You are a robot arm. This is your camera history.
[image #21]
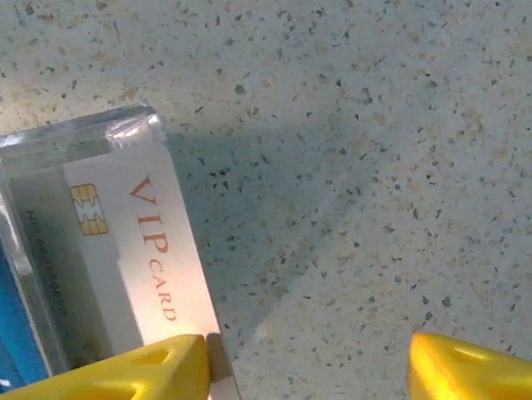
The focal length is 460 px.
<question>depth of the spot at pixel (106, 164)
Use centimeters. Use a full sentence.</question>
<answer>From the viewpoint of this photo, the spot at pixel (106, 164) is 9.1 cm away.</answer>
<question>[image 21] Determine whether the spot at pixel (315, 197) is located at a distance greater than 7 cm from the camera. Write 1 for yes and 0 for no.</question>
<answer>1</answer>
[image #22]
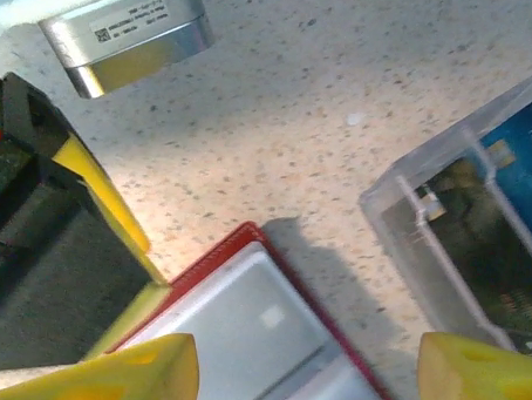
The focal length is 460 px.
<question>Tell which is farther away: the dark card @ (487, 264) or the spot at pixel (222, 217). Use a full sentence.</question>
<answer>As for the dark card @ (487, 264) and the spot at pixel (222, 217), the farther away is the spot at pixel (222, 217).</answer>
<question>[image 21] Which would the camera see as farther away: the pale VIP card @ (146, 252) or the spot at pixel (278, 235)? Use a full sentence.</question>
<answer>Comparing how far the pale VIP card @ (146, 252) and the spot at pixel (278, 235) are from the camera, the farther is the spot at pixel (278, 235).</answer>
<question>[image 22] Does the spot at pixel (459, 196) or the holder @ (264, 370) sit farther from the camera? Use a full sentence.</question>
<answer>Of the spot at pixel (459, 196) and the holder @ (264, 370), the one with the larger depth is the holder @ (264, 370).</answer>
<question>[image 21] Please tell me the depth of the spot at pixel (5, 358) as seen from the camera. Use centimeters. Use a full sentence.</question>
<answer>The spot at pixel (5, 358) appears at a camera distance of 10.5 cm.</answer>
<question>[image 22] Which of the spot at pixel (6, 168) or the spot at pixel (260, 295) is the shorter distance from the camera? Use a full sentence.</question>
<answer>Looking at the spot at pixel (6, 168) and the spot at pixel (260, 295), what sits nearer the lens is the spot at pixel (6, 168).</answer>
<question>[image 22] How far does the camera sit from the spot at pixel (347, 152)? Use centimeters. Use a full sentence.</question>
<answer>The distance between the lens and the spot at pixel (347, 152) is 24.4 cm.</answer>
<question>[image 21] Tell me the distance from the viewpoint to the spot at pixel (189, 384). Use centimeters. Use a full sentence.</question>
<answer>The picture puts the spot at pixel (189, 384) at a depth of 8.3 cm.</answer>
